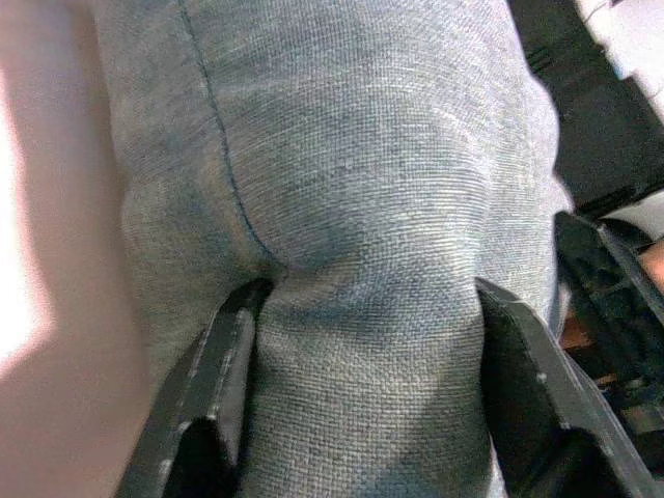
1. What's the distance from my viewpoint to point (534, 423) in m? Round it.
0.07
2. Guess how far point (249, 131) is from the lens. I need it in m. Round it.
0.09
3. how far is point (205, 411) from point (276, 74) in real life
I need it in m. Round it.
0.07
4. Give an estimate of the distance between point (368, 275) and point (462, 248). I need it in m. Round it.
0.02
5. What's the depth to point (276, 74) in m? Round it.
0.09
6. Checking: how far is point (421, 339) from my camera right now in m? Round it.
0.08
7. Range to point (205, 411) in m? Round it.
0.06
8. Quick one: depth of point (462, 248) in m? Round it.
0.09
